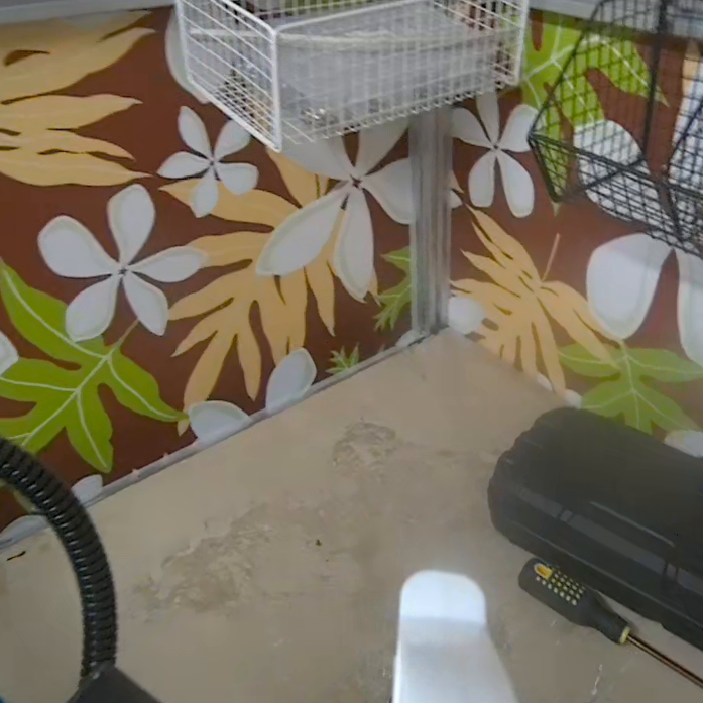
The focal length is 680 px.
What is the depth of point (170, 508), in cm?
65.1
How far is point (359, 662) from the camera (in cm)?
52.9
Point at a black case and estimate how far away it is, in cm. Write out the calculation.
Position in the image: (686, 542)
Edge pixels: (613, 599), (687, 454)
Size in the image = sqrt((687 - 613)^2 + (599 - 454)^2) = 163 px
True size: about 13.8 cm
Depth = focal length * true size / size in the image = 680 * 13.8 / 163 = 57.6 cm
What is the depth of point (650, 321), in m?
0.675
